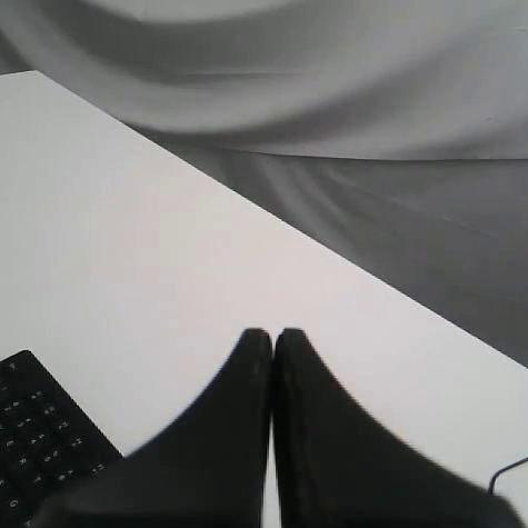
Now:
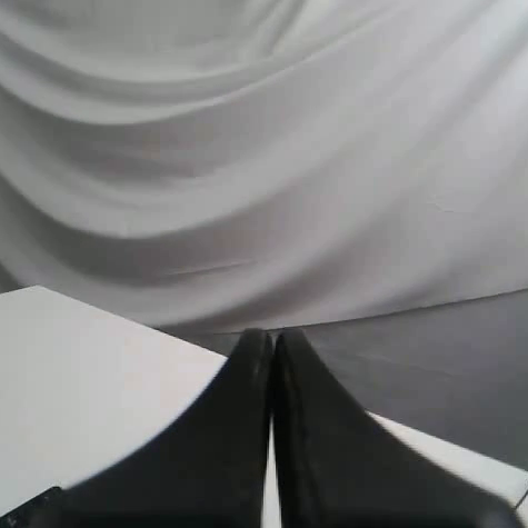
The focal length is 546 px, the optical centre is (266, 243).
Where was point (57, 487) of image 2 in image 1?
[28, 353]
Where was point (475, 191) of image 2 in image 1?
out of view
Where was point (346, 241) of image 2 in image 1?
[404, 66]
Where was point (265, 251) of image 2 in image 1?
[303, 64]
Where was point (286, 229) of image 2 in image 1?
[333, 39]
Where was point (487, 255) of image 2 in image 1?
out of view
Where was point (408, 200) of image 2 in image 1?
[497, 23]
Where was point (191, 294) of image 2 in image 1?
[212, 101]
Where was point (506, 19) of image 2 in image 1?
out of view
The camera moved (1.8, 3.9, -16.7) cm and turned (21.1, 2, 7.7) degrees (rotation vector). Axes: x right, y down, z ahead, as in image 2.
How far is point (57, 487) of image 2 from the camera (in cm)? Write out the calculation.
Same point in image 1: (28, 353)
Lens distortion: small
With the camera's turn undone = (28, 353) rotated by (-21.1, -2, -7.7) degrees = (-4, 636)
Disparity in y = 636 − 487 = 149 px
Pixels from centre = 636 − 243 = 393 px
Depth = (focal length × move down − pixels from centre × move ahead) / disparity = (546 × 3.9 − 393 × (-16.7)) / 149 = (2129.4 − (-6563.1)) / 149 = 8692.5 / 149 = 58.3 cm
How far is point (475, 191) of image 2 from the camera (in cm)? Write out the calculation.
Same point in image 1: out of view, so can't triangulate
Estimated depth ≈ 111.6 cm
